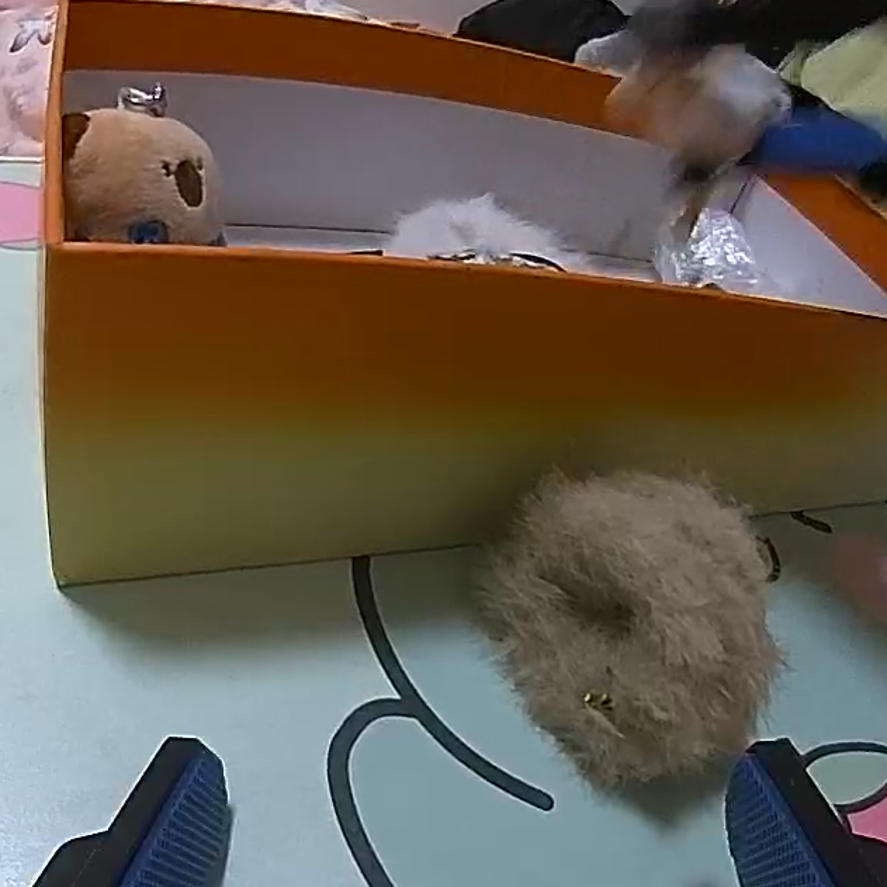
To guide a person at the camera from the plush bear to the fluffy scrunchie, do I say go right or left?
right
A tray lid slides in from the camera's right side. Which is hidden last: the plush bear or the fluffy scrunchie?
the plush bear
